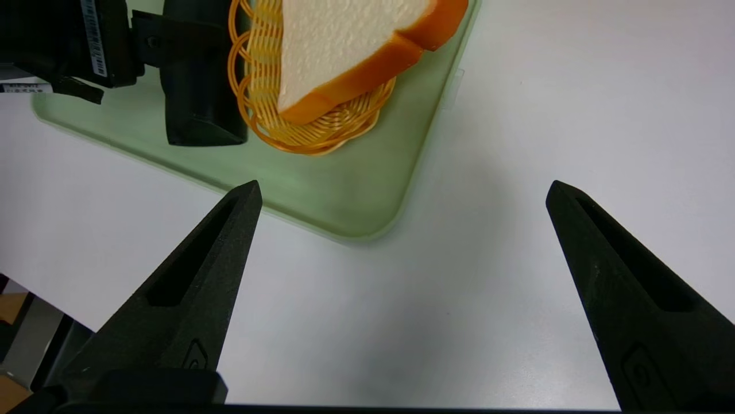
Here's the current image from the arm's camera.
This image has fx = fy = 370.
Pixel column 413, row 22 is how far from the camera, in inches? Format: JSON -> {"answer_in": 6.9}
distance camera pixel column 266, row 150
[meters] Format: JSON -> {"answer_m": 0.286}
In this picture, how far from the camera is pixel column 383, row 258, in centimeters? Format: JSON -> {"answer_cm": 25.0}
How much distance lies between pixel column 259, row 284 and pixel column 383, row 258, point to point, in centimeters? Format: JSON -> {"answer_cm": 9.4}
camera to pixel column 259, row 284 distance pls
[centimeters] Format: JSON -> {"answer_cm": 27.0}
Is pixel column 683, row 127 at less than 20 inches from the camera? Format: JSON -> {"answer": true}
